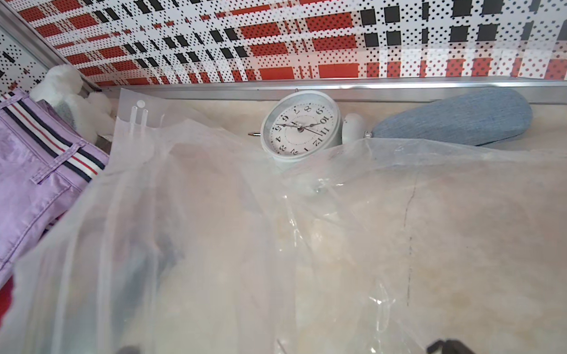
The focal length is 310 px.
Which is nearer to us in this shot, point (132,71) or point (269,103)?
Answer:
point (269,103)
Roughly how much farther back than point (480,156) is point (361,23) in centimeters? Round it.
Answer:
around 7 cm
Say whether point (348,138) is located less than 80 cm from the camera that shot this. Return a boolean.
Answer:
true
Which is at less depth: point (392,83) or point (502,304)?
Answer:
point (502,304)
